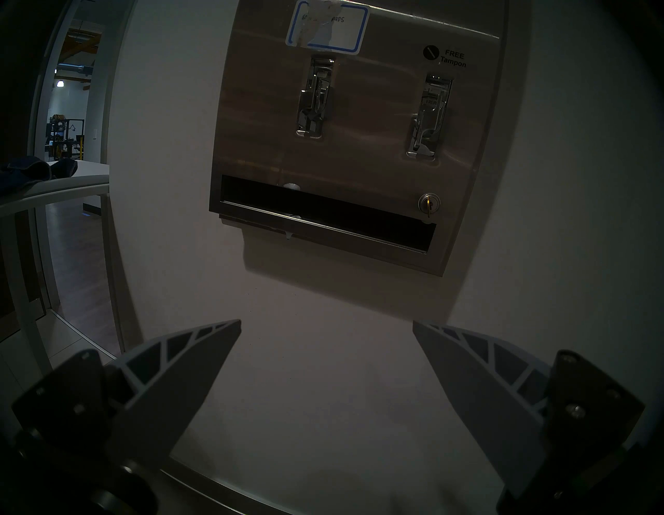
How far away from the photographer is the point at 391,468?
455 millimetres

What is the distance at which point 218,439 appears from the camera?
0.577 metres

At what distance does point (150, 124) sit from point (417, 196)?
44.2 cm

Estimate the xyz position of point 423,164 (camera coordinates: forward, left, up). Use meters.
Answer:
(0.257, -0.101, 0.095)

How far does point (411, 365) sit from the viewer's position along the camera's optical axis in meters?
0.383

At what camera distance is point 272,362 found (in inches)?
17.74

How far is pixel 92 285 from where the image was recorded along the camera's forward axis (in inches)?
68.59

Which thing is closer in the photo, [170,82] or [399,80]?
[399,80]

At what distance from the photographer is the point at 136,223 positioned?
0.446 meters

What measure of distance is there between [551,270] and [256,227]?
0.407 m

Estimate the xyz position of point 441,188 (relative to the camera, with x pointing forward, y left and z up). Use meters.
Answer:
(0.260, -0.121, 0.071)

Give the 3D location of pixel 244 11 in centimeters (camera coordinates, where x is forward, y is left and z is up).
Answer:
(24.8, 10.0, 29.3)

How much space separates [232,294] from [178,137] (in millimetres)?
272

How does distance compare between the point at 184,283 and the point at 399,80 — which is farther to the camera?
the point at 184,283

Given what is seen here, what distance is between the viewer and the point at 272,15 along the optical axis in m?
0.244

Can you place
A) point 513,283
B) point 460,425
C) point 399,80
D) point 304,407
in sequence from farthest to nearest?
point 304,407 → point 460,425 → point 513,283 → point 399,80

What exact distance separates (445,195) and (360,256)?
14.0 centimetres

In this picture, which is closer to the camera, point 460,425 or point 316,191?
point 316,191

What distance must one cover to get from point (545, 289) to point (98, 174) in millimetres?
803

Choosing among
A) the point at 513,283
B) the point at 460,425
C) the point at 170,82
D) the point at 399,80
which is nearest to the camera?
the point at 399,80

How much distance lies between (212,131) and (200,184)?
0.084 meters

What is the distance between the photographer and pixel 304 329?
1.355 feet

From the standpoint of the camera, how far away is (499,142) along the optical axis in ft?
0.898
